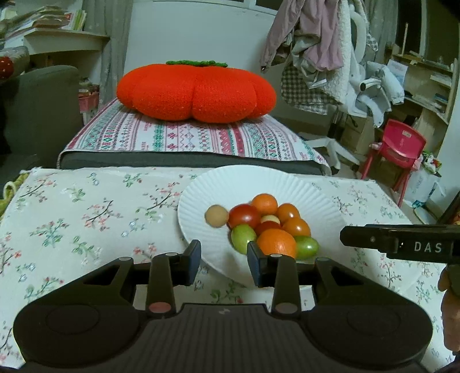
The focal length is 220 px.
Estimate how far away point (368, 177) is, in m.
1.342
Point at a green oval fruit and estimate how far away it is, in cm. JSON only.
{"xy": [306, 246], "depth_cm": 21.0}
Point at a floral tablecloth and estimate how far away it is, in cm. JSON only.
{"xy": [86, 212], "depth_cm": 24.4}
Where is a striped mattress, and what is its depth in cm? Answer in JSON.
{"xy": [187, 137], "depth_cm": 37.5}
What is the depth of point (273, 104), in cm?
43.7
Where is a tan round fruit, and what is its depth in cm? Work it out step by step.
Location: (216, 216)
Edges: (207, 210), (226, 222)
Apparent span = sqrt((226 - 207)^2 + (222 - 210)^2) = 22 px
Physical span: about 2.6 cm
Distance = focal length * physical span / apparent span = 220 * 2.6 / 22 = 26.0 cm
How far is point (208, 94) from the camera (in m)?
0.344
